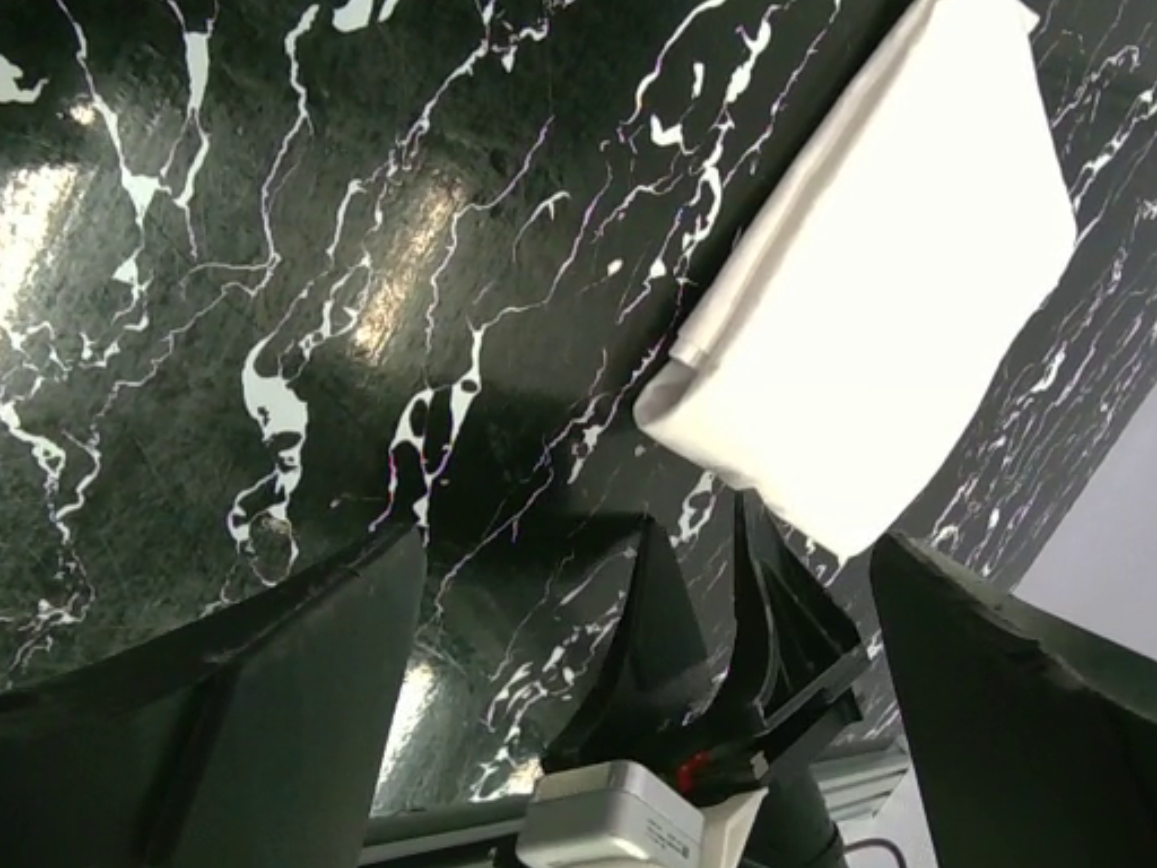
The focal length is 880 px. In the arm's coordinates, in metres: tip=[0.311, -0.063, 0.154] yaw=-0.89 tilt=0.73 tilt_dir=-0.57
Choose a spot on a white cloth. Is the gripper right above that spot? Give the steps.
White cloth: at (823, 380)
Going straight down, the gripper lands at: (306, 249)
Gap right in the image ≈ 0.197 m
Gap up in the image ≈ -0.112 m
Image right, in the arm's axes = (cos(yaw), sin(yaw)) = (cos(-0.89), sin(-0.89)) = (0.629, -0.777)
Image up, in the arm's axes = (-sin(yaw), cos(yaw)) = (0.777, 0.629)
Move = gap right × image right + gap up × image up = 0.197 × (0.629, -0.777) + (-0.112) × (0.777, 0.629) = (0.037, -0.224) m
Target = tip + move = (0.311, -0.063) + (0.037, -0.224) = (0.348, -0.287) m
Distance to move = √(0.037² + (-0.224)²) = 0.227 m
Lined up (within 0.02 m)? 0.227 ≥ 0.02, so no
